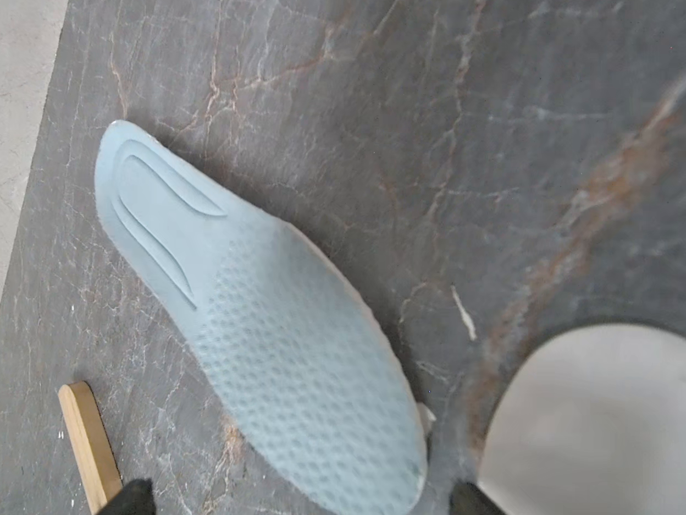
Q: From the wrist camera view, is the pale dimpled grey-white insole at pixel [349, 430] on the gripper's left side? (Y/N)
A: N
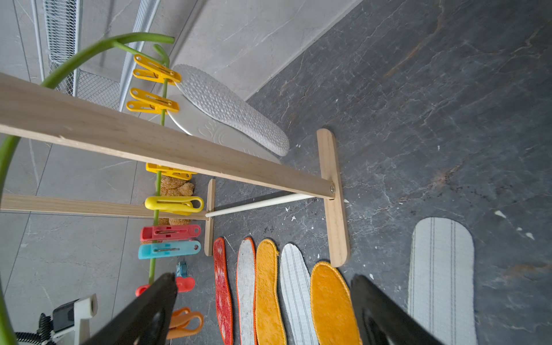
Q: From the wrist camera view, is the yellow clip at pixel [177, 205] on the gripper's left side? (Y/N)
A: Y
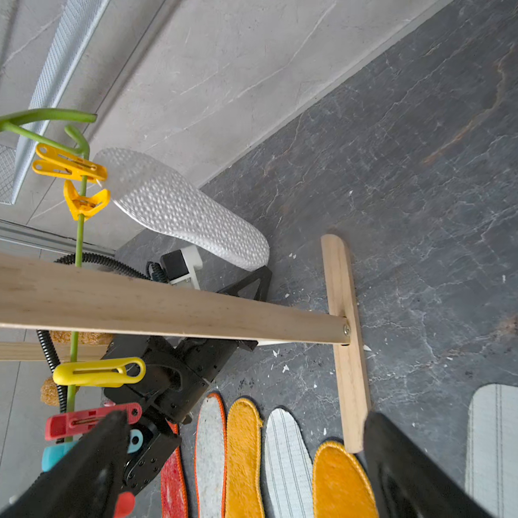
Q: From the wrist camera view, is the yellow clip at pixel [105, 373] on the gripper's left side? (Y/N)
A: Y
